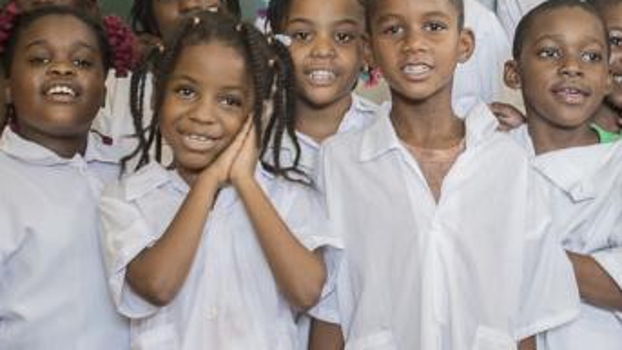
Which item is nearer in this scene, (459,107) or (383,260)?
(383,260)

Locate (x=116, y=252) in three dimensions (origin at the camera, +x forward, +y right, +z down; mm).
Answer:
(2374, -324, 130)

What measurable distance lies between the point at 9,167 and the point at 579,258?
41.2 inches

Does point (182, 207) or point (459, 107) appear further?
point (459, 107)

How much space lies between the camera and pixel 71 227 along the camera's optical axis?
8.34 ft

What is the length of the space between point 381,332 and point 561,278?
1.09 ft

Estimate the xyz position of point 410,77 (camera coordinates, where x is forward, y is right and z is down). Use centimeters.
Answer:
(249, 18, -17)

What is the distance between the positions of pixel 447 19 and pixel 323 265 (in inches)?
20.2

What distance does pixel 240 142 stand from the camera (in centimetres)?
240

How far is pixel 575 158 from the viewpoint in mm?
2593

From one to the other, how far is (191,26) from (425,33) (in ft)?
1.38

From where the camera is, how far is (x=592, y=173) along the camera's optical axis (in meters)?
2.60

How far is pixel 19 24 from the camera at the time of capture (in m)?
2.68

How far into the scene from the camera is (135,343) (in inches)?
96.0

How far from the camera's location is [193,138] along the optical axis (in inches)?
94.3

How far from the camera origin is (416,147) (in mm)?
2537

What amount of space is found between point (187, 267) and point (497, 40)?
3.67 ft

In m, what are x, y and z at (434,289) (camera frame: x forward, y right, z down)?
(2.42, 0.21, 0.20)

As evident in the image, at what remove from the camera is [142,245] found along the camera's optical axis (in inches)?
93.4

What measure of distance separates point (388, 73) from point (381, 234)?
29 centimetres
